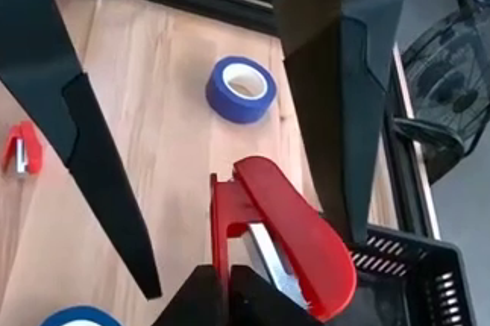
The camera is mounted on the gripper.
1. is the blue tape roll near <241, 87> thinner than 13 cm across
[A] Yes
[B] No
A
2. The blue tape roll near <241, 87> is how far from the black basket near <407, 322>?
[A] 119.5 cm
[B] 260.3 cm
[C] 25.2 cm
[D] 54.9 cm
C
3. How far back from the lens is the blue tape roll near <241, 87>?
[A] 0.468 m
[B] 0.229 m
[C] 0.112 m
A
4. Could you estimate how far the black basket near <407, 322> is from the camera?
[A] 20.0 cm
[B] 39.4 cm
B
